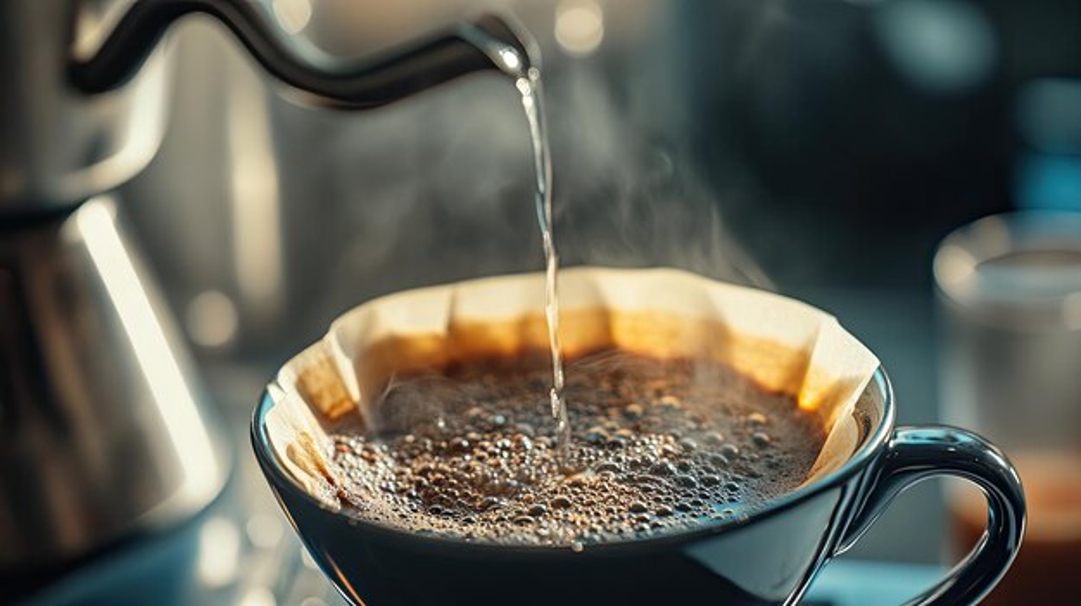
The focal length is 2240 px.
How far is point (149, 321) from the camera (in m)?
0.49
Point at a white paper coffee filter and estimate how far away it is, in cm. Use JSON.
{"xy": [587, 325], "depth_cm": 42.0}
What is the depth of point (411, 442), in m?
0.40
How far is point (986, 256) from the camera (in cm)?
62.8
